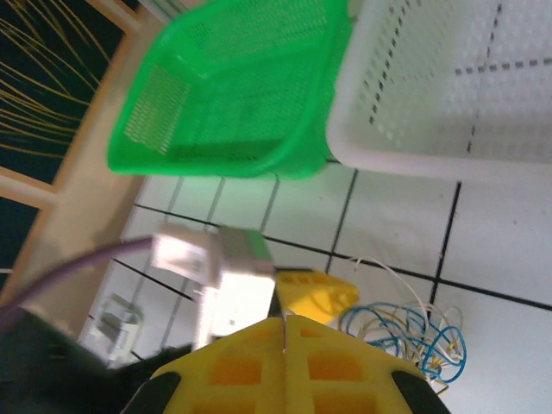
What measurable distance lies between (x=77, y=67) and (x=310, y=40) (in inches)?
15.86

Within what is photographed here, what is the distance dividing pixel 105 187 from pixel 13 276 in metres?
0.203

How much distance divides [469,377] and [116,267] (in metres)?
0.520

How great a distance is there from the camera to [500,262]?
25.2 cm

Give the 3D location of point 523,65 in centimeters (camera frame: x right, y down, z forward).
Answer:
(21.2, -12.3, 28.8)

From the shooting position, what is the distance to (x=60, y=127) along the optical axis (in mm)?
568

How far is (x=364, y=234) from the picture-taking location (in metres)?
0.325

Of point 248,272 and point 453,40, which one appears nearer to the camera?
point 248,272

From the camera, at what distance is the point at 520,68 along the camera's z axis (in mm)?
288

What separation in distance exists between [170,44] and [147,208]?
26.9 cm

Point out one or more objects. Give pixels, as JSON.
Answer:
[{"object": "cables", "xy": [405, 331]}]

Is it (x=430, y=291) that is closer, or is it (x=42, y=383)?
(x=42, y=383)

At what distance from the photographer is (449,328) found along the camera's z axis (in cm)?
25.7

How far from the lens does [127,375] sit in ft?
0.635

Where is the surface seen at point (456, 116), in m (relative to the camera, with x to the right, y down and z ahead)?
(0.164, -0.086, 0.306)

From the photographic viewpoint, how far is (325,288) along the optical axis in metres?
0.236

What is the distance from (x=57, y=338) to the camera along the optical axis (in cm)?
14.0

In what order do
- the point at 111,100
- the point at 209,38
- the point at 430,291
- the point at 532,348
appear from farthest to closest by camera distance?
the point at 111,100 > the point at 209,38 > the point at 430,291 > the point at 532,348
